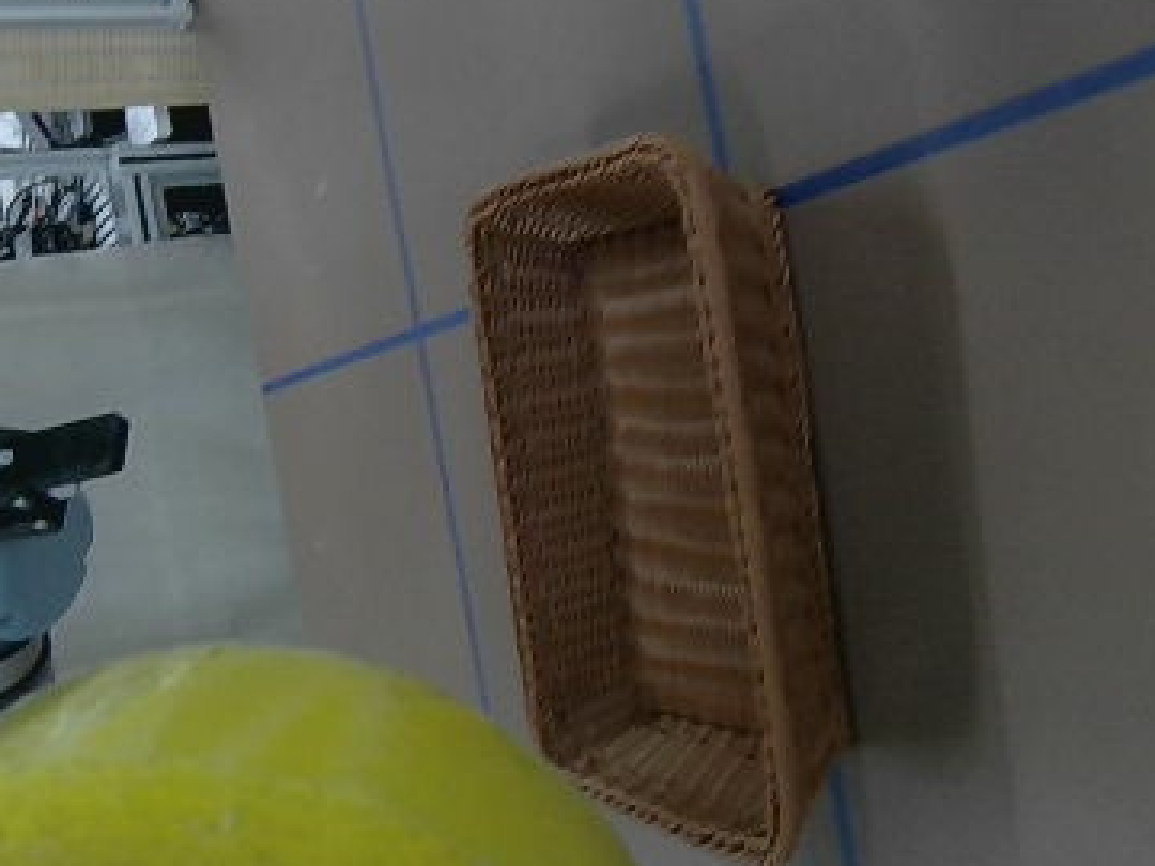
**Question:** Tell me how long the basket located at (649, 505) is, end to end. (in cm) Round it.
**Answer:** It's 34 cm long.

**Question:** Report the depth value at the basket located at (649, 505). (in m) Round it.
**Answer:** 0.84 m, roughly.

